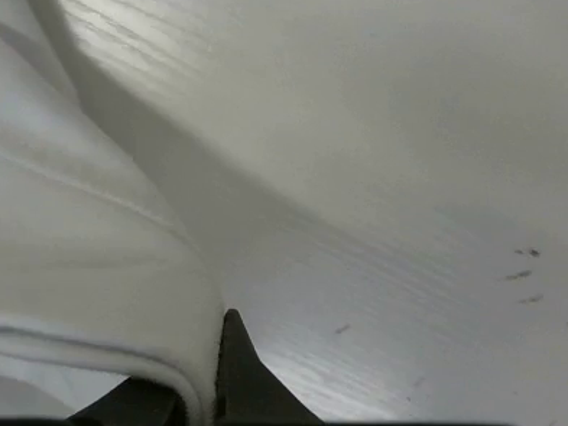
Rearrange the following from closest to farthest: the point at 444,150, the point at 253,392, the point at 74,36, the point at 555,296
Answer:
the point at 253,392
the point at 74,36
the point at 444,150
the point at 555,296

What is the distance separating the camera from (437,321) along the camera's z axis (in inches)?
10.30

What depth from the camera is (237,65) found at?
22.6 cm

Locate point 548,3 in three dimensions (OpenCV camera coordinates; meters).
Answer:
(0.100, -0.079, 0.227)

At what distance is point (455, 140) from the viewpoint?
0.785ft

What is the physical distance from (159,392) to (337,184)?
6.48 inches

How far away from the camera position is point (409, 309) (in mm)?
259

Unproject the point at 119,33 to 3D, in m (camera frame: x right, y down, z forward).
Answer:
(-0.064, -0.069, 0.220)

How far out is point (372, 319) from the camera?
25.9 centimetres

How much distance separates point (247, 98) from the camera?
229 millimetres

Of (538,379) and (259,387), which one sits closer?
(259,387)

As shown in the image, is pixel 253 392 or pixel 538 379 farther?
pixel 538 379

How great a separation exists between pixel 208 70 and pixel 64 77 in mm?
57

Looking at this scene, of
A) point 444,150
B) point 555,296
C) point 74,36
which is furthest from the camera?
point 555,296

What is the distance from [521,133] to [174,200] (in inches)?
5.71

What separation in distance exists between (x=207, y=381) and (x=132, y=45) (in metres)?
0.17

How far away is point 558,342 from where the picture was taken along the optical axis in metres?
0.27

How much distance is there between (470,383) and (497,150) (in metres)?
0.11

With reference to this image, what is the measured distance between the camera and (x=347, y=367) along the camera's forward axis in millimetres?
266

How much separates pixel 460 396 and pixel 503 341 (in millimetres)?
34

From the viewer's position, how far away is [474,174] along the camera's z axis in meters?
0.24

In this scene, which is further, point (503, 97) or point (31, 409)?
point (31, 409)

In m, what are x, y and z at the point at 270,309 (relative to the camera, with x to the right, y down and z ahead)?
(-0.006, 0.044, 0.255)
